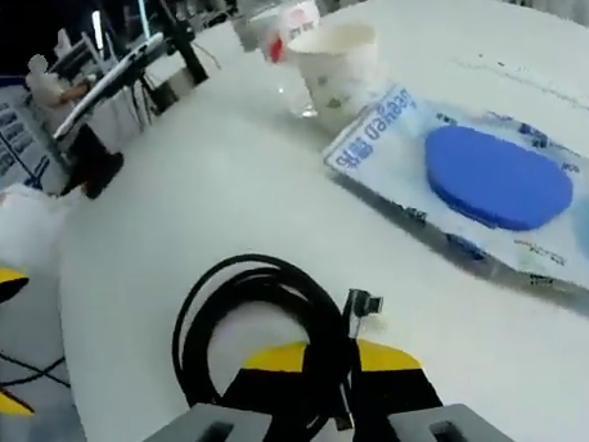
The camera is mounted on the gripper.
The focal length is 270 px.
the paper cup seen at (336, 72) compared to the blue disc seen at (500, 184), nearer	blue disc
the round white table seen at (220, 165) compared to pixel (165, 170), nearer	round white table seen at (220, 165)
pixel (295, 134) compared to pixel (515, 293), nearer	pixel (515, 293)
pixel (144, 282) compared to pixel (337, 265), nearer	pixel (337, 265)
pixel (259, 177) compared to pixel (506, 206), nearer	pixel (506, 206)
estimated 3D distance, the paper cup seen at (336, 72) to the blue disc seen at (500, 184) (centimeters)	12.8
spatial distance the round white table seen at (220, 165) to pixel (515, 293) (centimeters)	26.4
